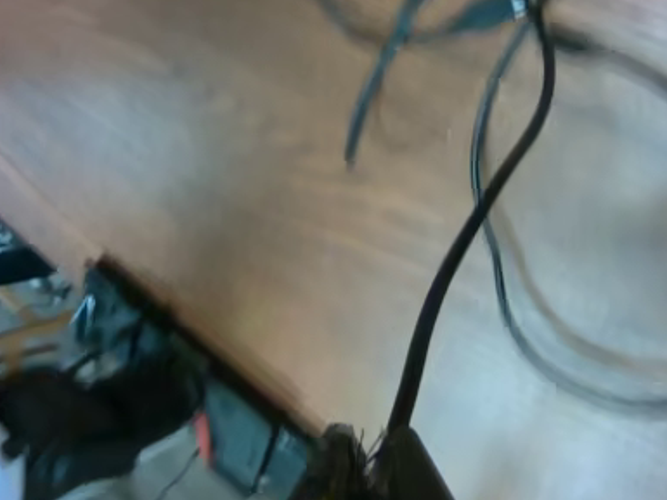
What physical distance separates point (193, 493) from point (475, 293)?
6.315 ft

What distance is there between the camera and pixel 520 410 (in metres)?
0.321

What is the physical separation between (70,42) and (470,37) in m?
0.376

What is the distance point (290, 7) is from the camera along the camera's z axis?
0.356 m

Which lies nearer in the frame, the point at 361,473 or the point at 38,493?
the point at 361,473

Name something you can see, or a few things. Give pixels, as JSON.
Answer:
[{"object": "cable", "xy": [477, 218]}]

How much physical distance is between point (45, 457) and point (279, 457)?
0.156 metres

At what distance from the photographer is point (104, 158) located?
51.4cm

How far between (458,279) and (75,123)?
39.1 centimetres

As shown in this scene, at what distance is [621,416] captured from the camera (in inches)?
11.20

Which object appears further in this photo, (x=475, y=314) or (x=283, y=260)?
(x=283, y=260)

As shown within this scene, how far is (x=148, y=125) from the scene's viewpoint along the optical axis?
1.537ft

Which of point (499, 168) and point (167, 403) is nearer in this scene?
point (499, 168)

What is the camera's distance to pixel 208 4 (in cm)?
39.8

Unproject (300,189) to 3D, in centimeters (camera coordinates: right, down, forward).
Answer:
(-2.1, -4.1, 38.5)

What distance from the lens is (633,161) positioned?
10.00 inches

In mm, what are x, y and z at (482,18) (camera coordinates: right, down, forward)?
(77, -120, 283)

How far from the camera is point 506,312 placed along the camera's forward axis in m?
0.312
